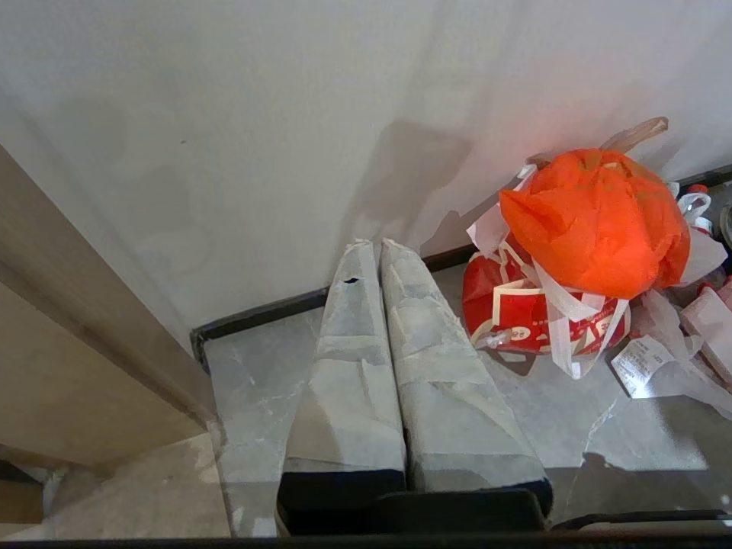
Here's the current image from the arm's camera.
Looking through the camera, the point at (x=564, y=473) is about 75 centimetres away.
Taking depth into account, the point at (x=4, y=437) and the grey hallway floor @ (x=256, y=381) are 35 centimetres apart.
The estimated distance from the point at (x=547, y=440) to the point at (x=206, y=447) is 52 centimetres.
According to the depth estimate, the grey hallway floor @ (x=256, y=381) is 80 centimetres from the camera.
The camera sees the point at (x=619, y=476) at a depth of 76 centimetres.
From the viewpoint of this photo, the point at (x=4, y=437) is 52 centimetres away.
